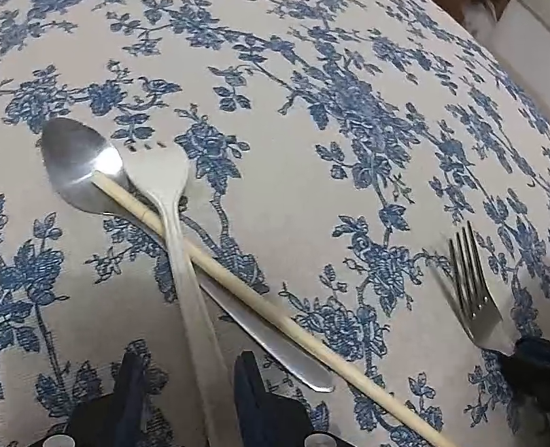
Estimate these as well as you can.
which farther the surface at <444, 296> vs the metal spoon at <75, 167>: the surface at <444, 296>
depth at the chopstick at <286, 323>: 142 mm
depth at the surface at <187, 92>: 196 mm
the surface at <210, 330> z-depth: 137 mm
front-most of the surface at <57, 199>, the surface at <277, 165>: the surface at <57, 199>
